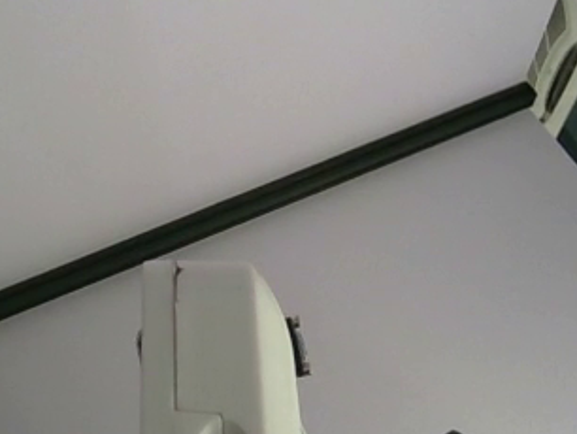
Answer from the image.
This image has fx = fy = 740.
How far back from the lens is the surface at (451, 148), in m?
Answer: It's roughly 1.086 m from the lens.
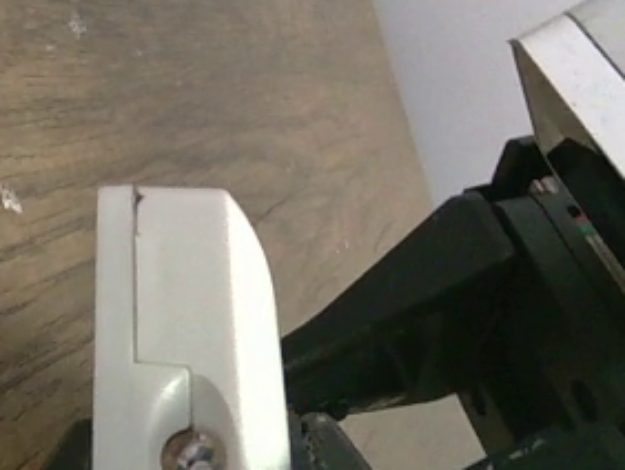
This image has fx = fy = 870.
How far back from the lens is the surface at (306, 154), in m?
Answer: It's roughly 0.384 m from the lens.
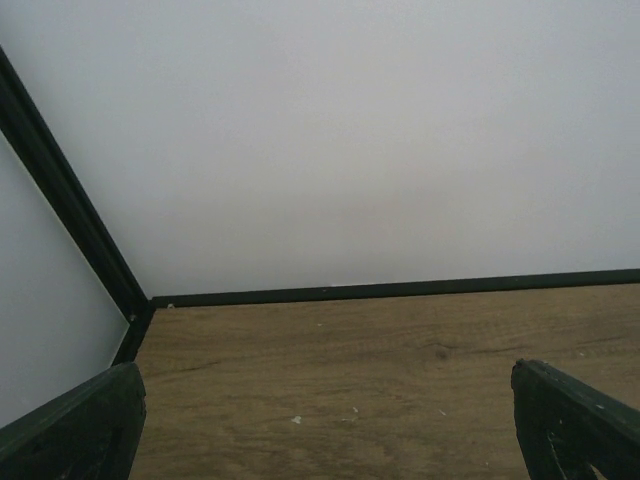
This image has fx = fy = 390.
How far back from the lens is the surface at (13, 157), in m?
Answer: It's roughly 0.406 m from the lens.
